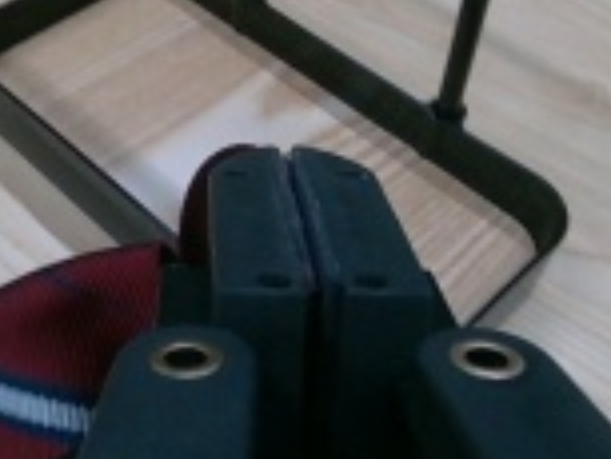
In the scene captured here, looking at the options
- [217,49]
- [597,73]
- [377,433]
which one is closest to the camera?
[377,433]

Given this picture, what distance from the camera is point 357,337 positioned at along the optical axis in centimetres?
8.1

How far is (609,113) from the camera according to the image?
0.338 metres

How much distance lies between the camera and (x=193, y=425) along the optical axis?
2.53 inches

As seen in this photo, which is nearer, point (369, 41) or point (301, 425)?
point (301, 425)

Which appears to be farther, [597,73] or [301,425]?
[597,73]

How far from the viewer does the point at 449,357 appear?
0.075m

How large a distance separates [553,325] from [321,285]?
20.6 centimetres

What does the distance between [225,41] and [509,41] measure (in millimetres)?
117

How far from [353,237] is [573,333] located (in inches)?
7.97

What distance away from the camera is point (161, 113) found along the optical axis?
304 mm

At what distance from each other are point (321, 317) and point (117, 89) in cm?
24.3

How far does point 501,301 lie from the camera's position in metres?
0.245

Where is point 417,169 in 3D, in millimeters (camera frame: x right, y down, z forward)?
(37, -20, 297)

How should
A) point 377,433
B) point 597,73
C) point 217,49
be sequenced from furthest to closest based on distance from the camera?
point 597,73 → point 217,49 → point 377,433

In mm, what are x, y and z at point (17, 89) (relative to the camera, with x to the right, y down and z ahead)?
(-105, -51, 306)

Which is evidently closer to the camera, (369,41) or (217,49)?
(217,49)

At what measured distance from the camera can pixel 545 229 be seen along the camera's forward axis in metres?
0.272

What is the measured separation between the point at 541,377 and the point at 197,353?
28 mm

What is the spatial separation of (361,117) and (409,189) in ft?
0.117

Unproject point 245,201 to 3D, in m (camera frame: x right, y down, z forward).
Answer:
(-0.007, -0.003, 0.097)

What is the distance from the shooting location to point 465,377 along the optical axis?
0.072 metres

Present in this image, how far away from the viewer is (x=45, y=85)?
1.010 ft
